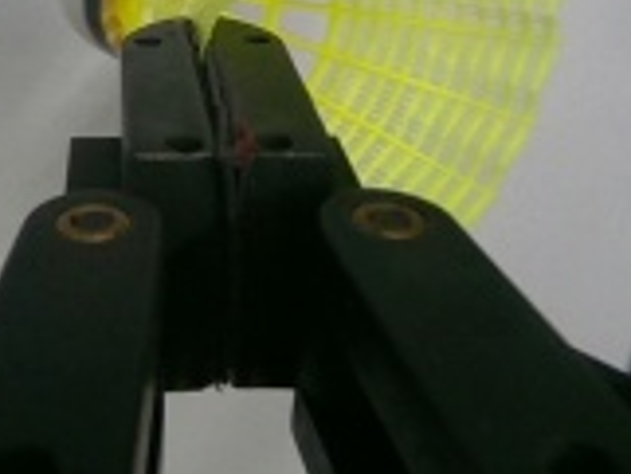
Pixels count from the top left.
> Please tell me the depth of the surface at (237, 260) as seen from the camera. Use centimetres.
~8.7 centimetres
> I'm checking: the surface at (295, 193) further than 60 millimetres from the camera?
yes
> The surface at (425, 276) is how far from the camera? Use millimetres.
~76 millimetres
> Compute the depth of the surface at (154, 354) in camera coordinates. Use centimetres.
~6.7 centimetres
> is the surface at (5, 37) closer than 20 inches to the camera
yes
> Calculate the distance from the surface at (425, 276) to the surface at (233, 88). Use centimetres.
~3.8 centimetres
